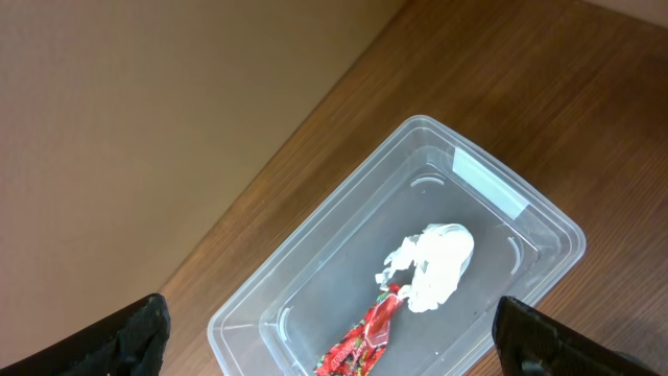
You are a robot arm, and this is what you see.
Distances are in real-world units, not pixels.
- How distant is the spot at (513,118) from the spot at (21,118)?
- My estimate is 47.7 centimetres.
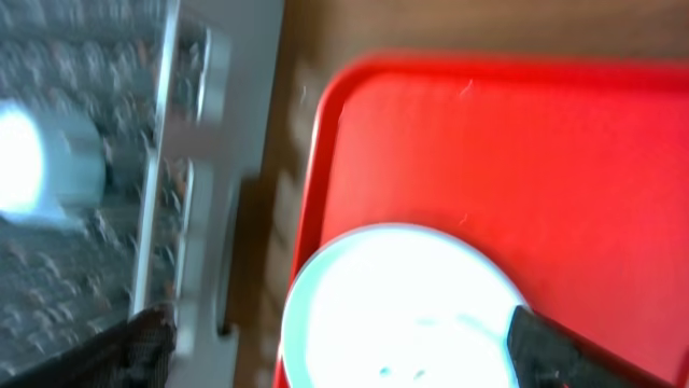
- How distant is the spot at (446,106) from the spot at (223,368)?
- My estimate is 29.3 centimetres.
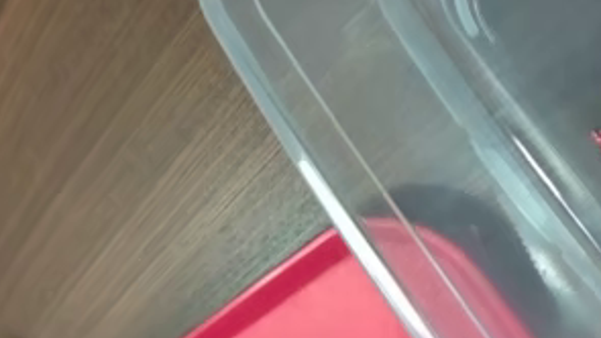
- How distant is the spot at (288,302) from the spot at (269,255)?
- My estimate is 2.3 centimetres.
